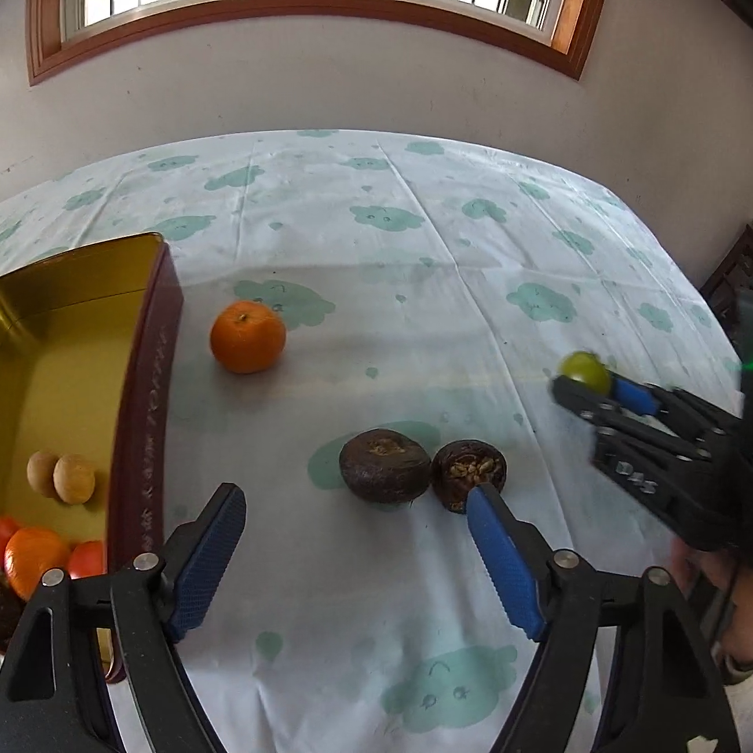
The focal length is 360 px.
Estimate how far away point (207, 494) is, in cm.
15.5
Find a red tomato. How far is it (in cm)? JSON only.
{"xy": [88, 560], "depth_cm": 10.5}
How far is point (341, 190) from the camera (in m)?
0.313
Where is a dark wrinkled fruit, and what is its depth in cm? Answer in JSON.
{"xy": [384, 466], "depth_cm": 14.4}
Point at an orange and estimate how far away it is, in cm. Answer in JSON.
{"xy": [249, 336], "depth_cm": 17.1}
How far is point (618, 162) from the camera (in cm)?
78.7
